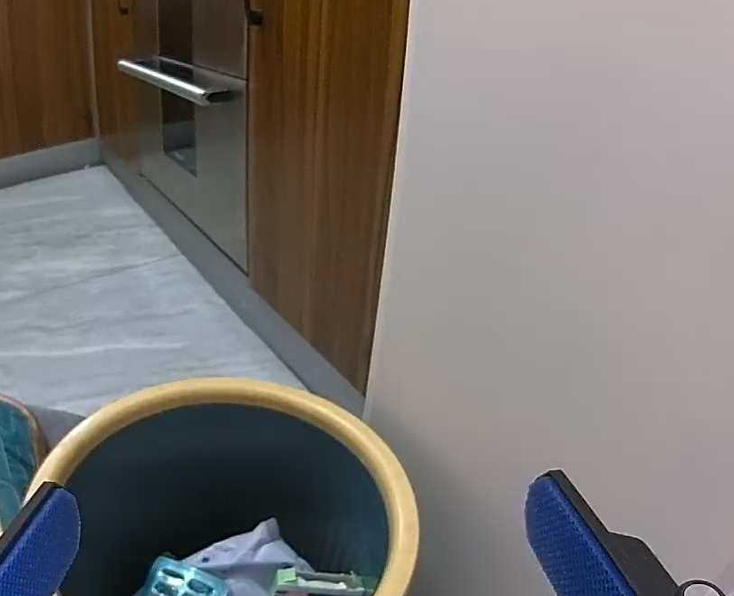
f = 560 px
the spot at pixel [265, 99] depth: 68.1 cm
estimated depth of the spot at pixel [262, 286]: 83.6 cm
less depth (the spot at pixel [269, 358] vs the spot at pixel [671, 472]): The spot at pixel [671, 472]
the spot at pixel [636, 464] observed depth: 26.4 cm
